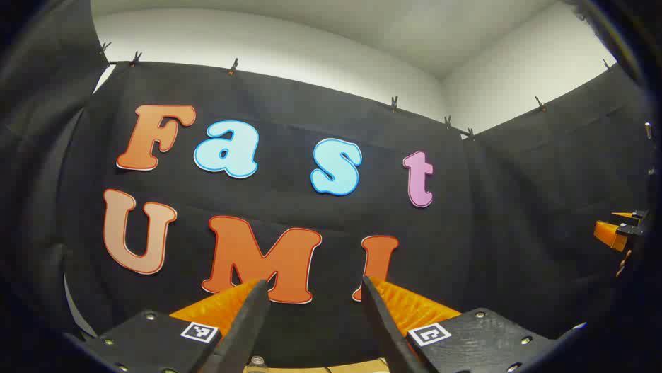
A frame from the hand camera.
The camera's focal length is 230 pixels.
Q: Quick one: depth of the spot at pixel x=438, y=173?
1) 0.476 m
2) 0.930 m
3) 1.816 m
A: 2)
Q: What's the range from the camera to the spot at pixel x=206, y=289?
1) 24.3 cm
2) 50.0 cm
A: 2)
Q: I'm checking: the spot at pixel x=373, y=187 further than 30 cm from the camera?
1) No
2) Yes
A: 2)
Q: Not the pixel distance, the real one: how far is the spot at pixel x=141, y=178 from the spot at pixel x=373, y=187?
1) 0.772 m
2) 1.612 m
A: 1)
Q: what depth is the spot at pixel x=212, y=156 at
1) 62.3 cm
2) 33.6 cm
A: 1)
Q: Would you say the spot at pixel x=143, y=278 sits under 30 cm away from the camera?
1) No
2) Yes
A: 1)
